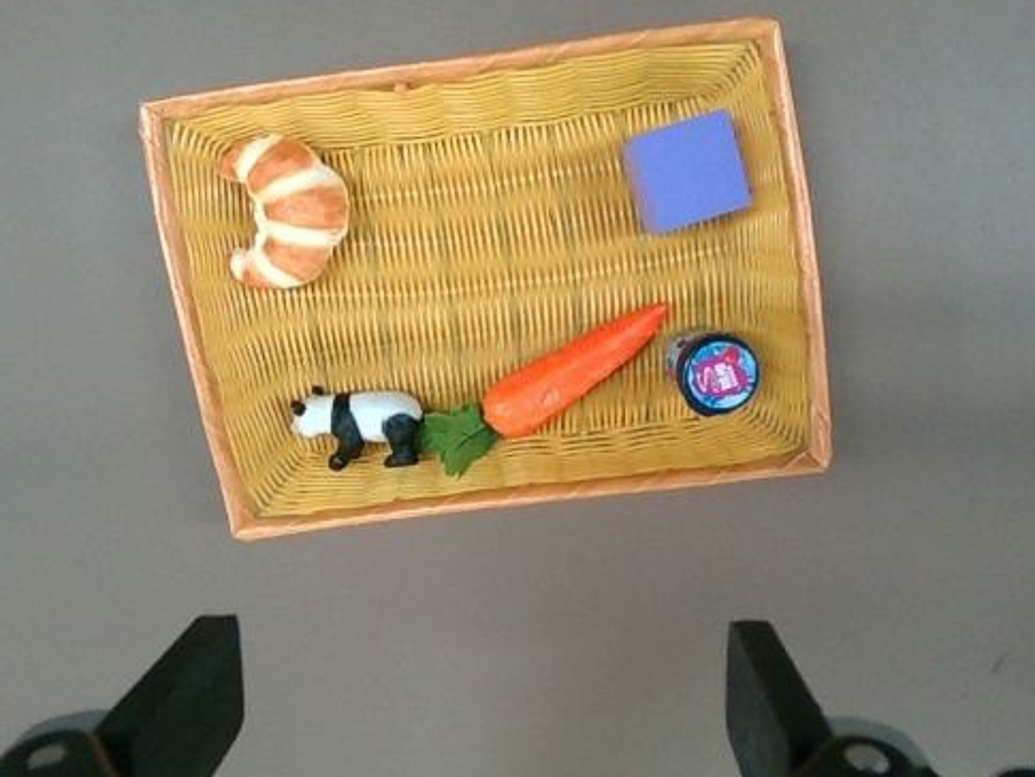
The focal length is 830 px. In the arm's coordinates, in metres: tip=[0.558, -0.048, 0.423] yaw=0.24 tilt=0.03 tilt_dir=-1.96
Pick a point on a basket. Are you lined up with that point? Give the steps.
Basket: pixel (498, 242)
Going straight down, the gripper lands at: (531, 386)
Gap right in the image: about -0.022 m
Gap up in the image: about 0.096 m
Image right, in the arm's axes = (cos(yaw), sin(yaw)) = (cos(0.24), sin(0.24)) = (0.971, 0.238)
Image up, in the arm's axes = (-sin(yaw), cos(yaw)) = (-0.238, 0.971)
Move = gap right * image right + gap up * image up = -0.022 * (0.971, 0.238) + 0.096 * (-0.238, 0.971) = (-0.044, 0.088) m
Goal = tip + move = (0.558, -0.048) + (-0.044, 0.088) = (0.514, 0.040) m
Length of the move = sqrt((-0.044)^2 + 0.088^2) = 0.098 m
Lined up (within 0.02 m)? 0.098 >= 0.02, so no
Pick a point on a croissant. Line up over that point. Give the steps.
Croissant: pixel (299, 197)
Going straight down, the gripper lands at: (531, 386)
Gap right in the image: about -0.143 m
Gap up in the image: about 0.125 m
Image right, in the arm's axes = (cos(yaw), sin(yaw)) = (cos(0.24), sin(0.24)) = (0.971, 0.238)
Image up, in the arm's axes = (-sin(yaw), cos(yaw)) = (-0.238, 0.971)
Move = gap right * image right + gap up * image up = -0.143 * (0.971, 0.238) + 0.125 * (-0.238, 0.971) = (-0.169, 0.087) m
Goal = tip + move = (0.558, -0.048) + (-0.169, 0.087) = (0.389, 0.039) m
Length of the move = sqrt((-0.169)^2 + 0.087^2) = 0.190 m
Lined up before moving (within 0.02 m)? 0.190 >= 0.02, so no
